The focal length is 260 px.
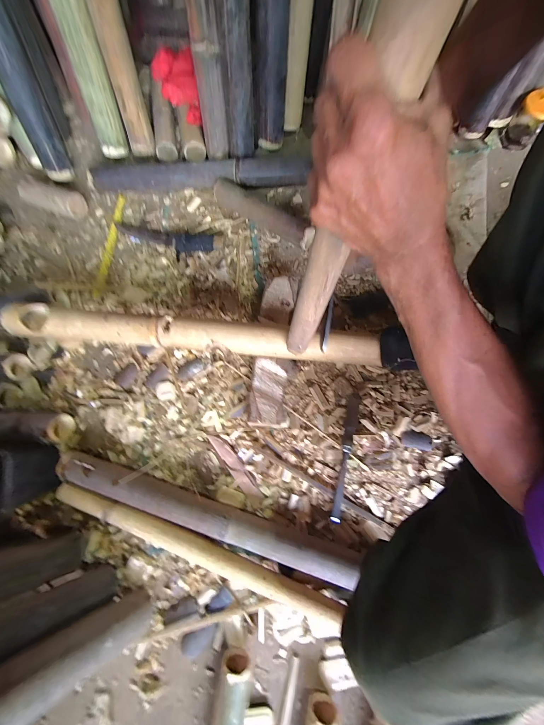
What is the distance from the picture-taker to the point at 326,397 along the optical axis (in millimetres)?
554

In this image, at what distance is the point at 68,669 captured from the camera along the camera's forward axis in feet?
1.177

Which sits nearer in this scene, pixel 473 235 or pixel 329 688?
pixel 329 688

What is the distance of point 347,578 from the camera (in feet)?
1.416

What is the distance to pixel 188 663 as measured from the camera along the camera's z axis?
18.45 inches

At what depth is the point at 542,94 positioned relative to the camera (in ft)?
1.917

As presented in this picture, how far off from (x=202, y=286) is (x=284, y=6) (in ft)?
1.867

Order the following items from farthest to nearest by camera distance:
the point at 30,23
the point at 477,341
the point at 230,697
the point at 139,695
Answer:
the point at 30,23, the point at 139,695, the point at 230,697, the point at 477,341

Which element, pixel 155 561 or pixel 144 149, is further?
pixel 144 149

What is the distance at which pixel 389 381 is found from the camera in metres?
0.555

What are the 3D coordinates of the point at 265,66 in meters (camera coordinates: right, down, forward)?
(-0.014, -0.633, 0.550)

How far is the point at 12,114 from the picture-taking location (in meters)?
0.587

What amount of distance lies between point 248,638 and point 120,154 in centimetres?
112.9

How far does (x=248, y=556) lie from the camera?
1.592 ft

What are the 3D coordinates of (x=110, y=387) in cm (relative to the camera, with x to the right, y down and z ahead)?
(-36.4, 5.7, 57.9)

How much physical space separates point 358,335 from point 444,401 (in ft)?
0.893

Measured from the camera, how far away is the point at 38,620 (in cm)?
37.9

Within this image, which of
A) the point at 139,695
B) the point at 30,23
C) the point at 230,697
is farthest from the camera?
the point at 30,23

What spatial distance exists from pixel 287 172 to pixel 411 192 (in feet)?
1.891

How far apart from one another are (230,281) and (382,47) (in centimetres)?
50.5

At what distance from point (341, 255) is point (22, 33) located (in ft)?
2.961

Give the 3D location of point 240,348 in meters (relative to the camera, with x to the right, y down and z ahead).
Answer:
(-0.060, -0.027, 0.495)

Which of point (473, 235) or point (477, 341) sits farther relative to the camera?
point (473, 235)
